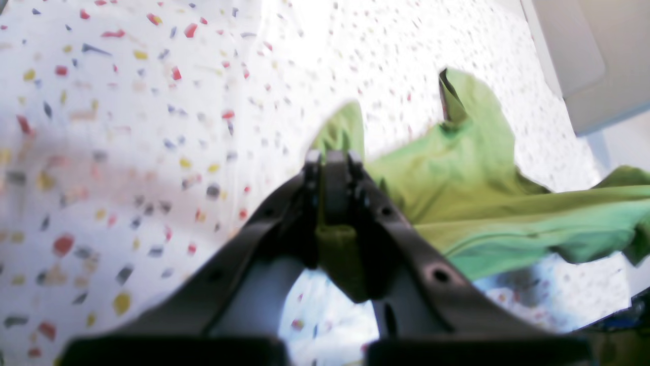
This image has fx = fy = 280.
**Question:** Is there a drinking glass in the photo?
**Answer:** No, there is no drinking glass in view.

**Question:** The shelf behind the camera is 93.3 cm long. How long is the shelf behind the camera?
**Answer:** 93.3 cm

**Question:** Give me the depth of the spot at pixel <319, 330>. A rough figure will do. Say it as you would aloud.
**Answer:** twenty-seven centimetres

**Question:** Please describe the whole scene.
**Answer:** A black gripper reaches in from the bottom of the view toward a crumpled piece of green fabric. The fabric is spread over a white surface covered in colourful specks. A pale grey object is partly visible in the upper right corner.

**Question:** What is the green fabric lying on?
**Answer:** A white speckled surface

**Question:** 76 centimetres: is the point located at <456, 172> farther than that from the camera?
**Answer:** nope

